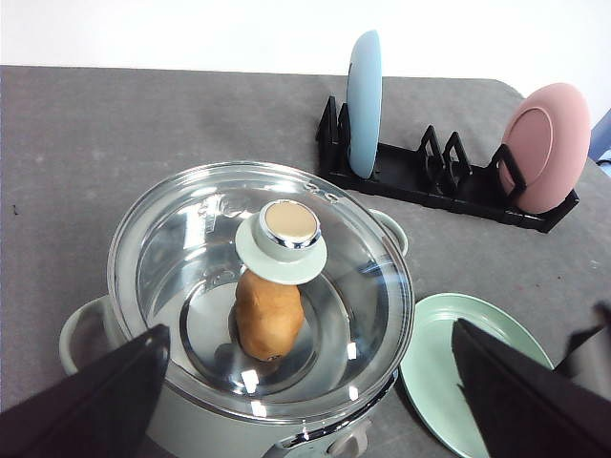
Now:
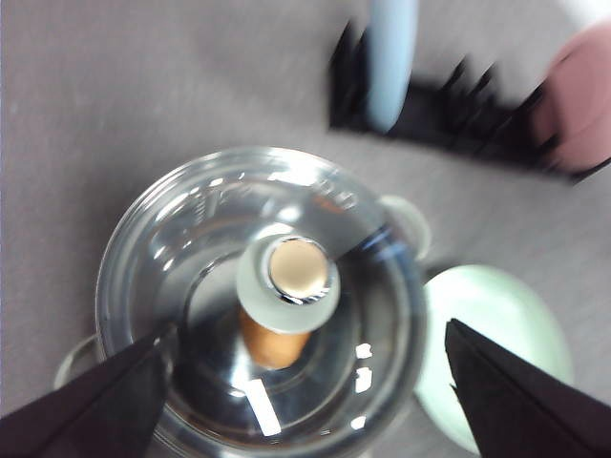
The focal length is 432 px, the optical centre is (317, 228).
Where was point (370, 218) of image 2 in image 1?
[354, 217]
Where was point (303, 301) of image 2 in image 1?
[295, 245]
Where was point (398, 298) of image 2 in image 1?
[384, 286]
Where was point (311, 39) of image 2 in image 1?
[299, 119]
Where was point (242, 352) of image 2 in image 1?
[238, 353]
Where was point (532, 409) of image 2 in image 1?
on the gripper
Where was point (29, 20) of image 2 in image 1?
[59, 97]
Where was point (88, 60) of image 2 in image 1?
[107, 127]
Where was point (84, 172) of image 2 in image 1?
[96, 208]
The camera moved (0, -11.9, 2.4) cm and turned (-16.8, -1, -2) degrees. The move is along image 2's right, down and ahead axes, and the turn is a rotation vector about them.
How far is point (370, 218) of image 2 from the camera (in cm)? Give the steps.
Same point in image 1: (354, 217)
Lens distortion: small
Without the rotation = (354, 217) rotated by (16.8, 1, 2) degrees = (366, 87)
Parallax in y = 87 - 218 = -131 px
Pixels from centre = 87 - 228 = -141 px
Depth = (focal length · move down - pixels from centre · move ahead) / parallax = (432 · (-11.9) - (-141) · 2.4) / (-131) = (-5140.8 - (-338.4)) / (-131) = -4802.4 / (-131) = 36.7 cm
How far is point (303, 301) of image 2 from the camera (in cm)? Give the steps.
Same point in image 1: (295, 245)
Lens distortion: small
Without the rotation = (295, 245) rotated by (16.8, 1, 2) degrees = (304, 115)
Parallax in y = 115 - 301 = -186 px
Pixels from centre = 115 - 228 = -113 px
Depth = (focal length · move down - pixels from centre · move ahead) / parallax = (432 · (-11.9) - (-113) · 2.4) / (-186) = (-5140.8 - (-271.2)) / (-186) = -4869.6 / (-186) = 26.2 cm
